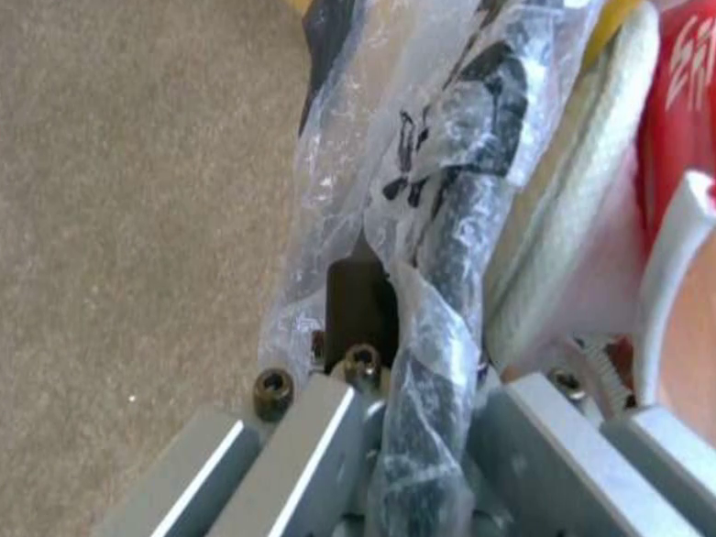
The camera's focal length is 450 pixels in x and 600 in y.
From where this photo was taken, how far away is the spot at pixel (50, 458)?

13.9 in

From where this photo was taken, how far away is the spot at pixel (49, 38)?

19.0 in

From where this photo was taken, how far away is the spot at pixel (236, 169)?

17.6 in

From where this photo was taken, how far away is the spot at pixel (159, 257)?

16.2 in

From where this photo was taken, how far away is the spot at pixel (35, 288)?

15.5 in

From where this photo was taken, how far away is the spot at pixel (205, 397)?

14.8 in

